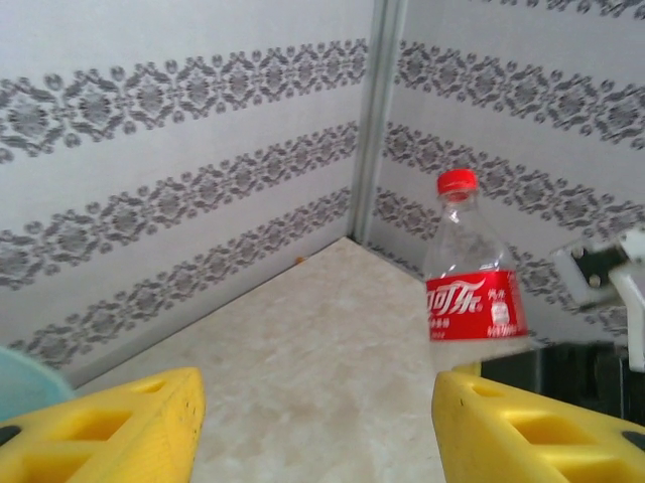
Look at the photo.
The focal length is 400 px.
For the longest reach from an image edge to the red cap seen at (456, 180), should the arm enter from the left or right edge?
left
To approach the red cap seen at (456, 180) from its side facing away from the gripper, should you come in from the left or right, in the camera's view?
right
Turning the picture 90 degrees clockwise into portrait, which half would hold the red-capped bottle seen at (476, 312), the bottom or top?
bottom
